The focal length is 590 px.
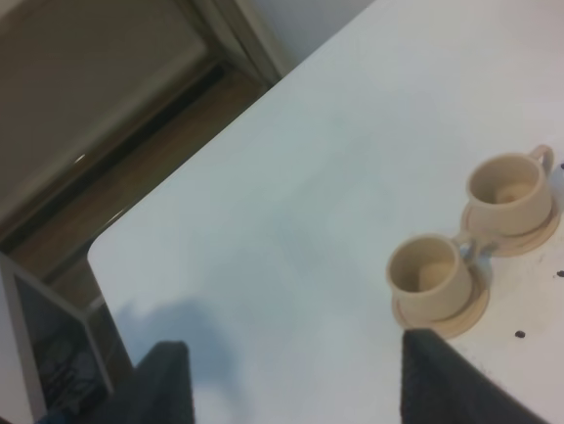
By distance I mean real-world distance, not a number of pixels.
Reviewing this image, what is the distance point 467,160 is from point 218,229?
0.898 ft

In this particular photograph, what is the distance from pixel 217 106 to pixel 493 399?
8.585 feet

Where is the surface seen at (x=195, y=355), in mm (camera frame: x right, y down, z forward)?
(-80, 134, 557)

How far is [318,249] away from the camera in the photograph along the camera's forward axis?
0.57 metres

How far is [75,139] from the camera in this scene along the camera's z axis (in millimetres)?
2631

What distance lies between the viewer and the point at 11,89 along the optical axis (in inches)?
92.98

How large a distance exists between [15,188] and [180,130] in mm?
771

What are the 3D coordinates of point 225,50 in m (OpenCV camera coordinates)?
(-0.233, -0.662, 2.449)

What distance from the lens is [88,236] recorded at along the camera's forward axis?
247.4 cm

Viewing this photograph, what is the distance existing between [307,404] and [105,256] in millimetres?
371

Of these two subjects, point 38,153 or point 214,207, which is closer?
point 214,207

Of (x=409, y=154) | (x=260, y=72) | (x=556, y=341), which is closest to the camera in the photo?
(x=556, y=341)

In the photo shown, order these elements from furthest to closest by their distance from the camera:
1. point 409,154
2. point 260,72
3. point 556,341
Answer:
point 260,72 → point 409,154 → point 556,341

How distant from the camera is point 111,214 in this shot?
2488 mm

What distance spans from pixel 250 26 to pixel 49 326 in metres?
1.07

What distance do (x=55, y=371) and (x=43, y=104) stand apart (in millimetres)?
1360

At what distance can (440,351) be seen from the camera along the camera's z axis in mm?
105

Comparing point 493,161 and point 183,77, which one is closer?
point 493,161

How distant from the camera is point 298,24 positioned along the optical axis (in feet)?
4.98

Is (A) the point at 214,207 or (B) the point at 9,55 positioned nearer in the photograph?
(A) the point at 214,207

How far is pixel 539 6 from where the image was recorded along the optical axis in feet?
2.12

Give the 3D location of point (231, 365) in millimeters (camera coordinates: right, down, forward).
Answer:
(-45, 136, 529)

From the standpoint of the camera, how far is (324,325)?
20.03 inches
